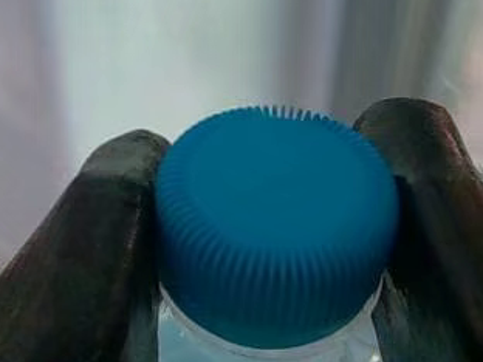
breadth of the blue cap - 0.027 m
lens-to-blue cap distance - 0.072 m
